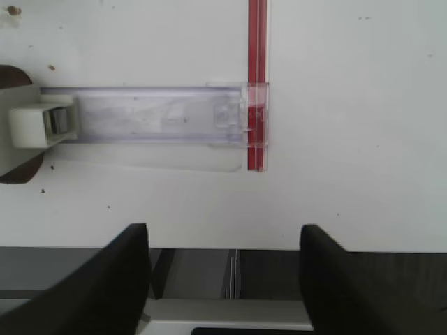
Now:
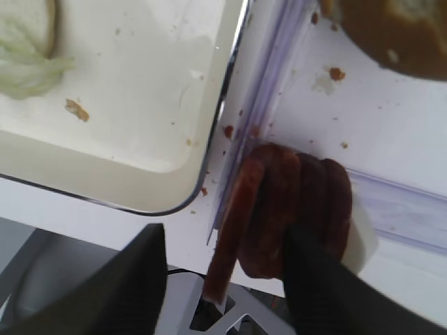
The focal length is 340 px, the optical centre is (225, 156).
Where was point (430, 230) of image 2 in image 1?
[165, 124]
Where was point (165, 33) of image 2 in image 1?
out of view
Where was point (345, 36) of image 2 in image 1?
out of view
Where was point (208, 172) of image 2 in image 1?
out of view
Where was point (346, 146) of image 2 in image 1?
[53, 67]
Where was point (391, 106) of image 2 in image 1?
[66, 22]
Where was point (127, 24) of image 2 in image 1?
out of view
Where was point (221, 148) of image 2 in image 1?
out of view
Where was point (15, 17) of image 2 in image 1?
out of view
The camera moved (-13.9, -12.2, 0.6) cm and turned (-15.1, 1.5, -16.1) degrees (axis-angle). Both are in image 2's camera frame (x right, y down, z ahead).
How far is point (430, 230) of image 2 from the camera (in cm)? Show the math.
In image 1: (165, 124)
Lens distortion: small
Without the rotation = (165, 124) rotated by (15.1, -1.5, 16.1) degrees = (177, 11)
Parallax in x = 177 - 430 = -253 px
Pixels from centre = 177 - 225 = -48 px
Depth = (focal length × move right - pixels from centre × move ahead) / parallax = (340 × (-13.9) - (-48) × 0.6) / (-253) = (-4726 - (-28.8)) / (-253) = -4697.2 / (-253) = 18.6 cm
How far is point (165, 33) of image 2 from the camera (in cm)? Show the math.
In image 1: out of view, so can't triangulate
Depth by eye ≈ 15.1 cm
